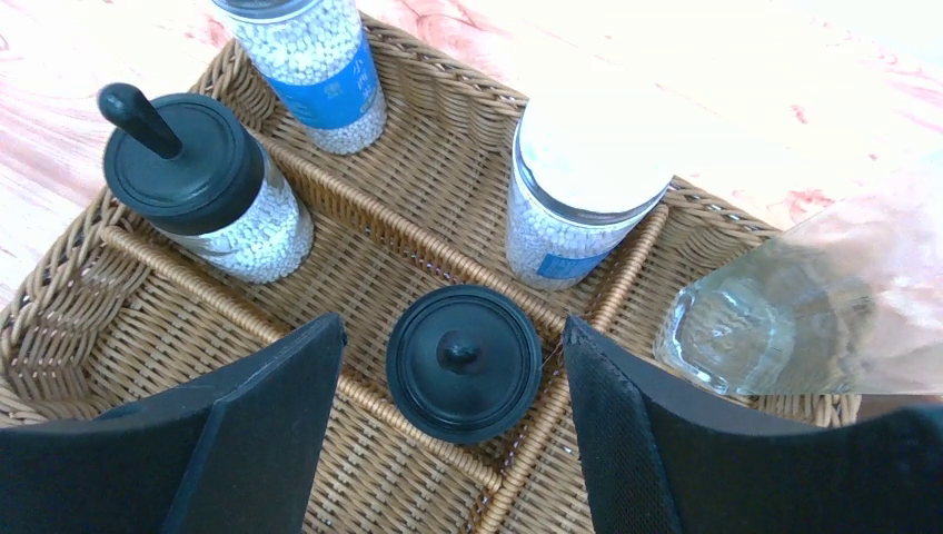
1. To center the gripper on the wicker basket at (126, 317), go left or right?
left
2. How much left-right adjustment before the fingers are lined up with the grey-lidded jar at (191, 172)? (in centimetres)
left 11.4 centimetres
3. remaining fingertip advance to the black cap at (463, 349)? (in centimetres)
0.9 centimetres
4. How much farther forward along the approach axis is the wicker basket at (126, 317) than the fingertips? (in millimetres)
85 millimetres
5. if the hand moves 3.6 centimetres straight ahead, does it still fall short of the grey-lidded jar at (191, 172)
yes
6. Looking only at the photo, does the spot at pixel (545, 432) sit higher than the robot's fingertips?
no
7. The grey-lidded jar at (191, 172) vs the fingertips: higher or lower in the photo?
higher
